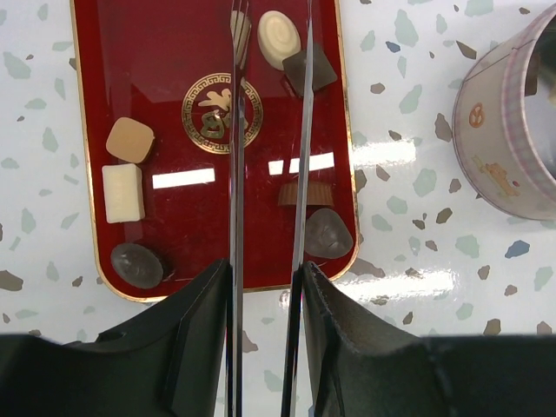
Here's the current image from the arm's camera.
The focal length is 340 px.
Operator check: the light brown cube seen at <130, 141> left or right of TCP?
left
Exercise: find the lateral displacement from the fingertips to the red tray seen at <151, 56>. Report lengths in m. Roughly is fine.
left 0.08
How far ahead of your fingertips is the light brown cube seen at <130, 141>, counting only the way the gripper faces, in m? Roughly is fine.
0.10
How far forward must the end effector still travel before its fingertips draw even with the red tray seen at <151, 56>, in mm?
150
